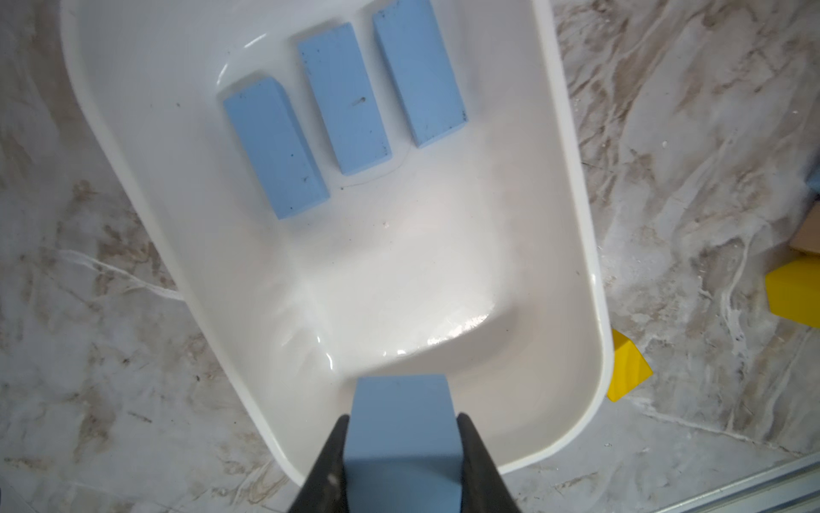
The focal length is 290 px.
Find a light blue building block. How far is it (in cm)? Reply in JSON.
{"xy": [408, 36], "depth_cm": 14.1}
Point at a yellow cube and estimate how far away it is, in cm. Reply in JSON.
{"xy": [633, 371], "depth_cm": 17.4}
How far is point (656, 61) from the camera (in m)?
0.161
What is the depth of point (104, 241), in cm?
17.6
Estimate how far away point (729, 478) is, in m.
0.233
